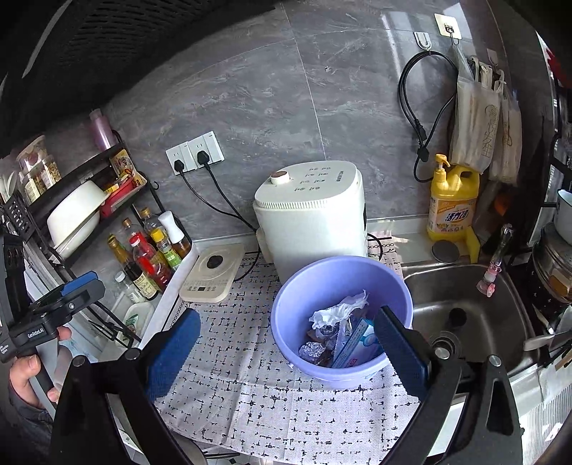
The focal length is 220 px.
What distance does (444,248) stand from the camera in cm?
47.5

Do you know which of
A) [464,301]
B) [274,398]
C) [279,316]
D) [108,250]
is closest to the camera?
[279,316]

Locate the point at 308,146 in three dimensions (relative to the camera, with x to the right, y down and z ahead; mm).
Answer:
(55, -238, 493)

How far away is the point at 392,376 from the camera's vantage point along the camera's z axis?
0.998ft

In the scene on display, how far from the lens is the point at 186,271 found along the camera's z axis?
69.1 cm

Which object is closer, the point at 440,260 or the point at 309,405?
the point at 309,405

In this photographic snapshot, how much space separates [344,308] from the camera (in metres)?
0.323

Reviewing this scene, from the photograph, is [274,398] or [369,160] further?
[369,160]

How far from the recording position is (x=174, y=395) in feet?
1.191

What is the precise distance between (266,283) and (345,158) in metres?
0.380

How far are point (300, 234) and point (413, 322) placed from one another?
16.85 inches

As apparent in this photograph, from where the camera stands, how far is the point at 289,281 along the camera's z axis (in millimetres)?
333

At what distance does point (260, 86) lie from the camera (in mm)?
408

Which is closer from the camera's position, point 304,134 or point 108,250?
point 304,134

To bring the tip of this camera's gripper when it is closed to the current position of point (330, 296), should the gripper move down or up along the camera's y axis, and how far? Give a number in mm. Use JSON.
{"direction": "down", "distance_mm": 53}

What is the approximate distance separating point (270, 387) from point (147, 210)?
0.628m

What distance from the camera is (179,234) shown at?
26.42 inches

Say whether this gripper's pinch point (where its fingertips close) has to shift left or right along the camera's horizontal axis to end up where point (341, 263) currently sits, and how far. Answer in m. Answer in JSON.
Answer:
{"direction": "right", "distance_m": 0.088}

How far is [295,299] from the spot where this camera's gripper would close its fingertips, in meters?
0.219

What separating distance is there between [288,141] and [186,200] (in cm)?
37.6

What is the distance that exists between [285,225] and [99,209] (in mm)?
510

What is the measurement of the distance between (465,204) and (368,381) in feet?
1.548

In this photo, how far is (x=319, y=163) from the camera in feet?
1.499

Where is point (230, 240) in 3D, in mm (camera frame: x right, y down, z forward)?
(-185, -17, 714)

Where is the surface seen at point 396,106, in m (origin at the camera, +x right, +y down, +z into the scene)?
(0.253, -0.319, 0.381)

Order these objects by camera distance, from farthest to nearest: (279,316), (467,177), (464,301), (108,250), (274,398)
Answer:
(108,250), (464,301), (467,177), (274,398), (279,316)

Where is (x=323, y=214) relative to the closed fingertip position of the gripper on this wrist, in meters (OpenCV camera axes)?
(0.057, -0.084, 0.209)
